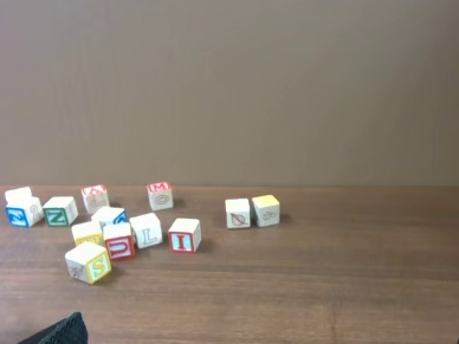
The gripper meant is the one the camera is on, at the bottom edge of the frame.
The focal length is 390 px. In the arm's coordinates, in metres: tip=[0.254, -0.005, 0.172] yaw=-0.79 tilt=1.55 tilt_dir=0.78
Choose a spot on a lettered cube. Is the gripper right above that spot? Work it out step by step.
Lettered cube: pixel (88, 259)
Going straight down, the gripper lands: below the image
Error right in the image ~ -0.189 m
Error up in the image ~ 0.256 m
Image right, in the arm's axes = (cos(yaw), sin(yaw)) = (cos(-0.79), sin(-0.79)) = (0.704, -0.710)
Image up, in the arm's axes = (-sin(yaw), cos(yaw)) = (0.710, 0.704)
Move = error right * image right + error up * image up = -0.189 * (0.704, -0.710) + 0.256 * (0.710, 0.704) = (0.049, 0.314) m
Goal = tip + move = (0.254, -0.005) + (0.049, 0.314) = (0.303, 0.309) m
Distance to move = sqrt(0.049**2 + 0.314**2) = 0.318 m
Lined up (within 0.02 m)? 0.318 >= 0.02, so no
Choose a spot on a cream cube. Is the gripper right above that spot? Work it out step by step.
Cream cube: pixel (146, 222)
Going straight down, the gripper lands: below the image
Error right in the image ~ -0.151 m
Error up in the image ~ 0.331 m
Image right, in the arm's axes = (cos(yaw), sin(yaw)) = (cos(-0.79), sin(-0.79)) = (0.704, -0.710)
Image up, in the arm's axes = (-sin(yaw), cos(yaw)) = (0.710, 0.704)
Move = error right * image right + error up * image up = -0.151 * (0.704, -0.710) + 0.331 * (0.710, 0.704) = (0.129, 0.340) m
Goal = tip + move = (0.254, -0.005) + (0.129, 0.340) = (0.383, 0.335) m
Distance to move = sqrt(0.129**2 + 0.340**2) = 0.364 m
Lined up (within 0.02 m)? 0.364 >= 0.02, so no
